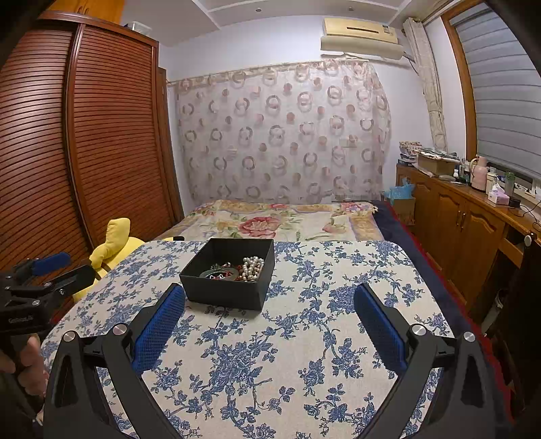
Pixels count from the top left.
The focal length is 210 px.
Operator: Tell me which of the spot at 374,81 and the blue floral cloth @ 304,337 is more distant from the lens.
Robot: That would be the spot at 374,81.
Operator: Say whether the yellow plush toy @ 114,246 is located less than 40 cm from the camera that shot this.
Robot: no
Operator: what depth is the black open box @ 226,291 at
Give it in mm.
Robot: Estimated at 288 mm.
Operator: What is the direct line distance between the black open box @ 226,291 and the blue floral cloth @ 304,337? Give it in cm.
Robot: approx 12.7 cm
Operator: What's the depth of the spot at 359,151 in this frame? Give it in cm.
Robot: About 189.7 cm.
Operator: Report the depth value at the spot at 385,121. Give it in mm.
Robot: 1709 mm from the camera.
